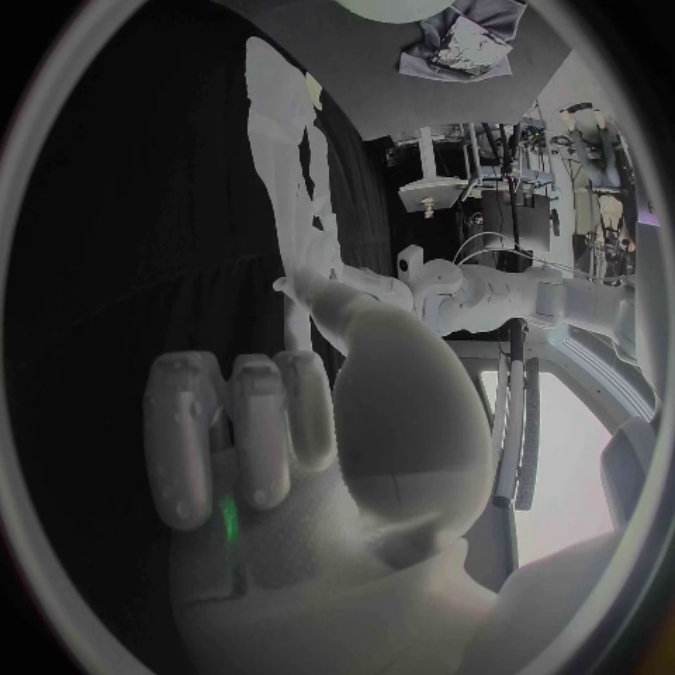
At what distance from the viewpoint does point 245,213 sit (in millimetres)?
480

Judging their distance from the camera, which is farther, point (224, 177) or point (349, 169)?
point (349, 169)

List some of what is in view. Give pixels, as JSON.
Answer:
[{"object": "mask", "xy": [281, 156]}]

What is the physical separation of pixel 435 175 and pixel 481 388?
1.74m

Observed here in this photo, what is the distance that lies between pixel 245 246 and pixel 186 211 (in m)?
0.20

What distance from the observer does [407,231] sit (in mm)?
2355

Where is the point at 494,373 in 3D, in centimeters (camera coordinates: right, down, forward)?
(180.8, 32.7, 164.8)

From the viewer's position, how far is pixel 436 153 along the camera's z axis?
1.65 m

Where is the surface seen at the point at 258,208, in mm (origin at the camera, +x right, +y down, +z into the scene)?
(-236, -326, 521)

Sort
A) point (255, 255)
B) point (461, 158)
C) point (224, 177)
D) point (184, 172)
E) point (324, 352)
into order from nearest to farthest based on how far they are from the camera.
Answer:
point (184, 172), point (224, 177), point (255, 255), point (324, 352), point (461, 158)

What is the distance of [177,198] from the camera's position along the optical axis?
0.30 metres

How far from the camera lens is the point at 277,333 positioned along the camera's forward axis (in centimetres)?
64.3

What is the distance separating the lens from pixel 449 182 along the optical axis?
1100mm

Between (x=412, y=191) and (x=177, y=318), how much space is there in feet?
5.57

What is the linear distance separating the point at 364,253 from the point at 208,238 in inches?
49.65

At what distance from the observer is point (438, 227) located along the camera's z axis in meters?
2.10

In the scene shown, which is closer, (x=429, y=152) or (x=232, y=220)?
(x=232, y=220)

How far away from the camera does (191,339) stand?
370mm
